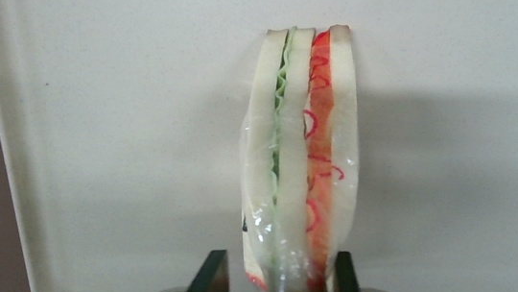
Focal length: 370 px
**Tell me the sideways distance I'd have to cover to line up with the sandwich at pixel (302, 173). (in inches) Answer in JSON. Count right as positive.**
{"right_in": 0.4}

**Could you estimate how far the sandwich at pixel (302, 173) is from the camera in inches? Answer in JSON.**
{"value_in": 5.6}

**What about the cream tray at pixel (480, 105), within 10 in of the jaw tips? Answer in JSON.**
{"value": true}

